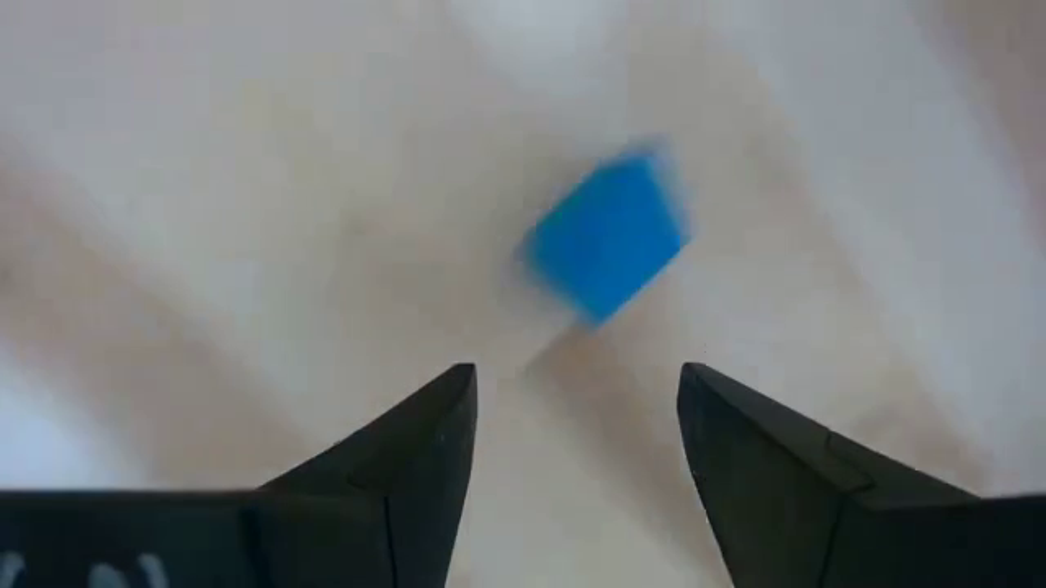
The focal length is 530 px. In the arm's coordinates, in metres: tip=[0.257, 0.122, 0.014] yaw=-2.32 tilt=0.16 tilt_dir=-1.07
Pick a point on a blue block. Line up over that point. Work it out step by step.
Blue block: at (608, 234)
Spot straight below the gripper: (565, 343)
Gap right in the image ~ 0.008 m
Gap up in the image ~ 0.029 m
Image right, in the arm's axes = (cos(yaw), sin(yaw)) = (cos(-2.32), sin(-2.32)) = (-0.681, -0.732)
Image up, in the arm's axes = (-sin(yaw), cos(yaw)) = (0.732, -0.681)
Move = gap right * image right + gap up * image up = 0.008 * (-0.681, -0.732) + 0.029 * (0.732, -0.681) = (0.016, -0.026) m
Goal = tip + move = (0.257, 0.122) + (0.016, -0.026) = (0.273, 0.096) m
Length of the move = sqrt(0.016**2 + (-0.026)**2) = 0.031 m
Lined up before the move (within 0.02 m)? 0.031 >= 0.02, so no
